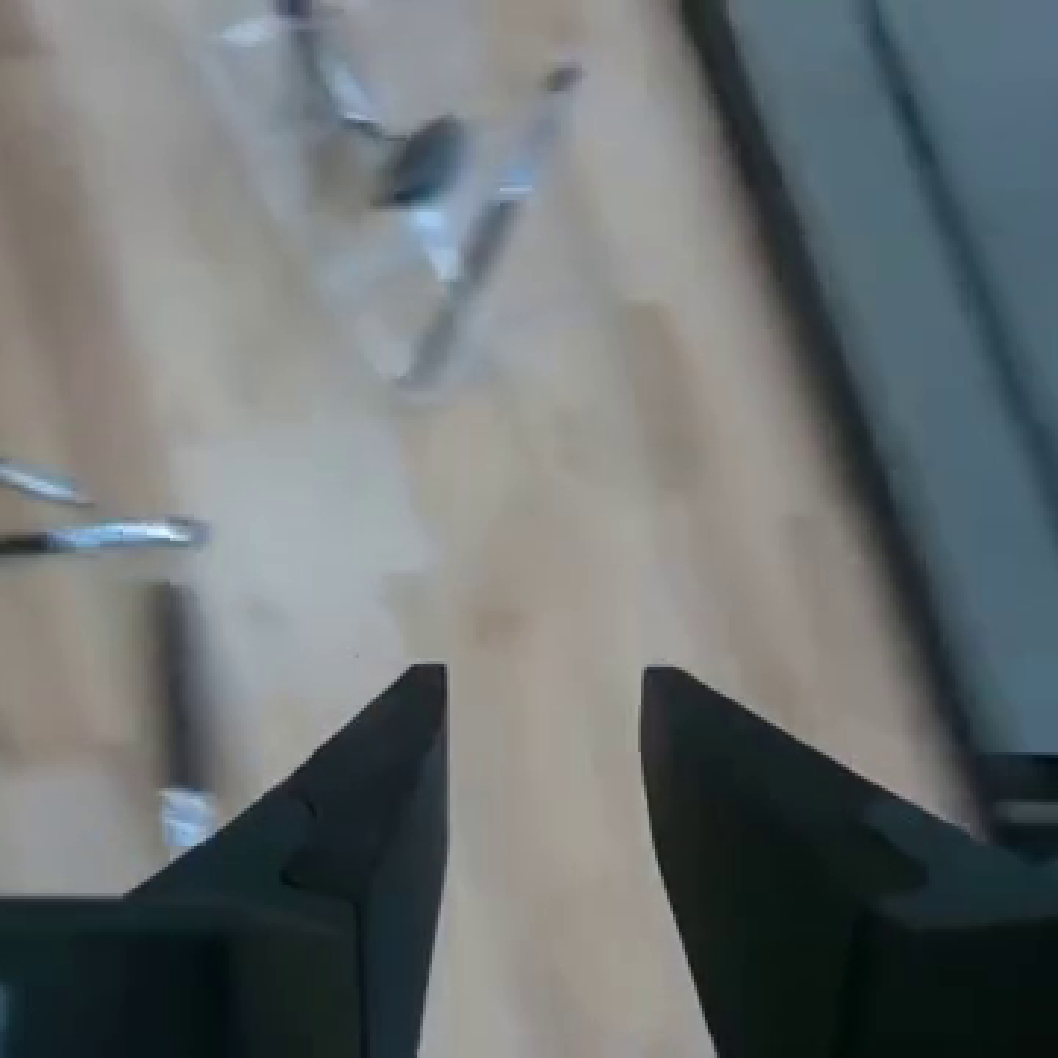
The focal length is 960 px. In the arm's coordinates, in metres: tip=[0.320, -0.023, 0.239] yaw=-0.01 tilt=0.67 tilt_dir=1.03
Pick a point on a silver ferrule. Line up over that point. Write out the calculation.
Silver ferrule: at (24, 480)
Spot straight below the gripper: (221, 719)
Offset right in the picture ≈ -0.072 m
Offset up in the picture ≈ 0.082 m
Picture right, in the arm's axes = (cos(yaw), sin(yaw)) = (cos(-0.01), sin(-0.01)) = (1.000, -0.010)
Picture up, in the arm's axes = (-sin(yaw), cos(yaw)) = (0.010, 1.000)
Move = offset right × picture right + offset up × picture up = -0.072 × (1.000, -0.010) + 0.082 × (0.010, 1.000) = (-0.071, 0.083) m
Target = tip + move = (0.320, -0.023) + (-0.071, 0.083) = (0.249, 0.060) m
Length of the move = √((-0.071)² + 0.083²) = 0.109 m
Already lined up (within 0.02 m)? 0.109 ≥ 0.02, so no
